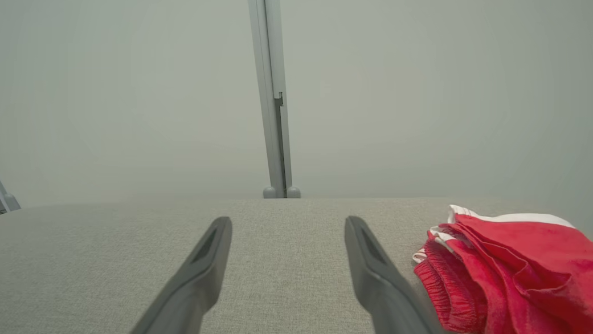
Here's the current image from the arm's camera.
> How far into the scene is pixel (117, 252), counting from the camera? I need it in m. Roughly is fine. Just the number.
0.35
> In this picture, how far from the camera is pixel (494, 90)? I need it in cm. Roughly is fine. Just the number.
69
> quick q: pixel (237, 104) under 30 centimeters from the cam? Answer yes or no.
no
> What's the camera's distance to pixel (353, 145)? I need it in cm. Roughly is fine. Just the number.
77
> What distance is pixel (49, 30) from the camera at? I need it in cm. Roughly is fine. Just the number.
73
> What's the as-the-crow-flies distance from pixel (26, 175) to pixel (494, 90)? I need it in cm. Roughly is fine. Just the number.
143
